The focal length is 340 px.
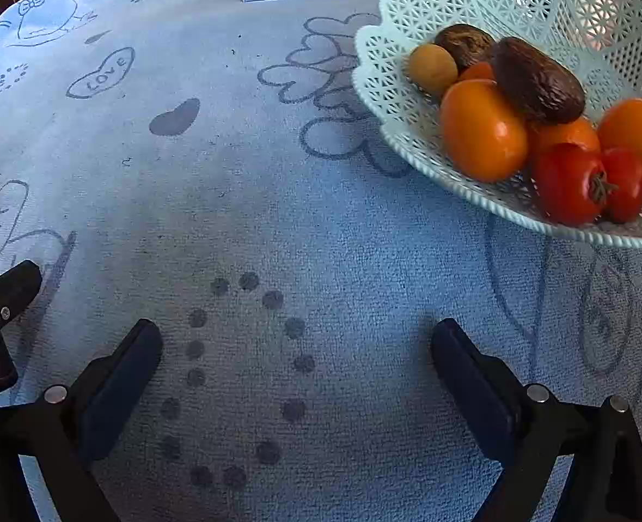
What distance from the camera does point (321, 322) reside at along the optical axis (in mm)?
115

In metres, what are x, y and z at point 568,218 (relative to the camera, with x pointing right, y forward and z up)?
(0.090, 0.096, 0.012)

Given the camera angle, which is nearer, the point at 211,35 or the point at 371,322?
the point at 371,322

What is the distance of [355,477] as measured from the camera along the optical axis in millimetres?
85

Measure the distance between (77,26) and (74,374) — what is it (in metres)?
0.50

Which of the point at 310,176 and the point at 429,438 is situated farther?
the point at 310,176

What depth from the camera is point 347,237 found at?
133mm

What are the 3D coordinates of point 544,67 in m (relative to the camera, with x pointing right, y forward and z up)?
(0.084, 0.087, 0.067)

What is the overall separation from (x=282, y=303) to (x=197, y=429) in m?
0.05

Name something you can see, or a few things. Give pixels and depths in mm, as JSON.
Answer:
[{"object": "dark avocado", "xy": [536, 80], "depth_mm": 89}, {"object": "small yellow-brown fruit", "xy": [432, 68], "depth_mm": 138}]

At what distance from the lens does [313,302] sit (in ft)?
0.39

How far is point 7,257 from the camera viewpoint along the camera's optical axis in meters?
0.12

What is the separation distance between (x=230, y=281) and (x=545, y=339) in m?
0.13

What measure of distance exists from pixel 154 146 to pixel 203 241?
7.6 cm

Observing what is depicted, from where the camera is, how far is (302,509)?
0.260 feet

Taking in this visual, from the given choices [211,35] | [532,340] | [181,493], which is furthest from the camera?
[211,35]

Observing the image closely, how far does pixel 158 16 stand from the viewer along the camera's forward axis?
26.8 cm

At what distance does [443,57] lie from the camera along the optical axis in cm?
13.5
